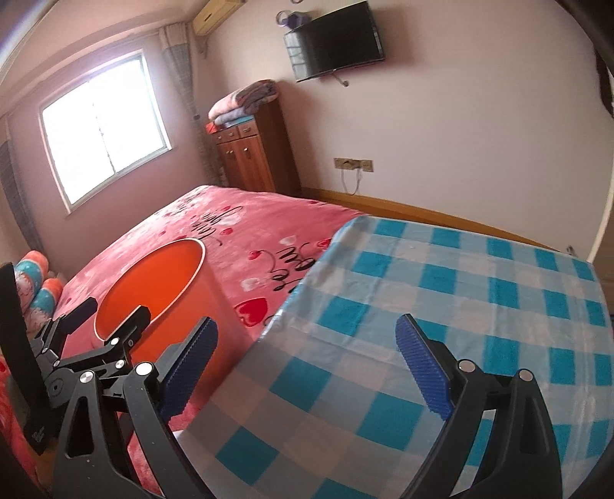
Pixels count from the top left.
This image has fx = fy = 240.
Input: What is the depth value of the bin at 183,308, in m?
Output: 0.220 m
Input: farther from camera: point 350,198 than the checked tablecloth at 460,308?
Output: yes
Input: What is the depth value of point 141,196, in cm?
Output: 206.4 cm
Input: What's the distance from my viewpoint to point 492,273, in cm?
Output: 29.6 cm
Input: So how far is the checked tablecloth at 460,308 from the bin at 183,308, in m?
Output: 0.344 m
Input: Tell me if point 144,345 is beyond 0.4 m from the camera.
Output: no
